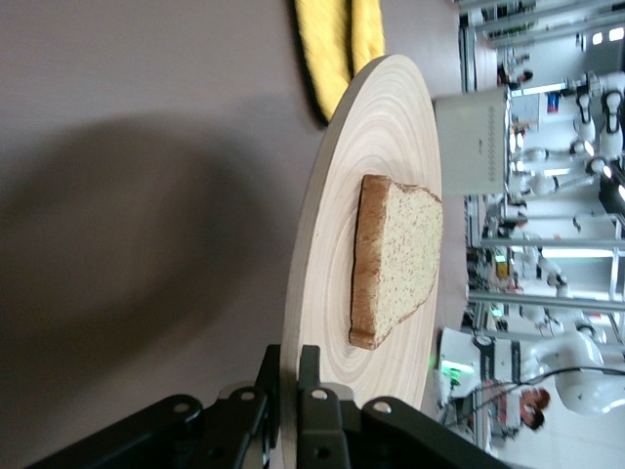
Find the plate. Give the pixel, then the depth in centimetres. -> (381, 126), 23.9 cm
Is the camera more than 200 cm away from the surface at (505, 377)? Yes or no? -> No
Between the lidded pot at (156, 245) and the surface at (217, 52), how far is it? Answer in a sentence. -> I don't see a lidded pot.
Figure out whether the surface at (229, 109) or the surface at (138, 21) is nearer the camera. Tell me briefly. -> The surface at (138, 21), by the look of it.
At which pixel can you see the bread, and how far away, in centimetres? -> (395, 260), 26.3 cm
